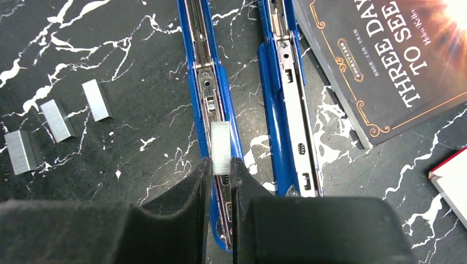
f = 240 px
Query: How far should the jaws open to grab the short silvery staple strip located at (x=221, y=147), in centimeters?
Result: The short silvery staple strip located at (x=221, y=147) is roughly 1.2 centimeters across.
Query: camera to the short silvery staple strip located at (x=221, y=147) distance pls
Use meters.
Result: The distance between the lens and the short silvery staple strip located at (x=221, y=147) is 0.153 meters.
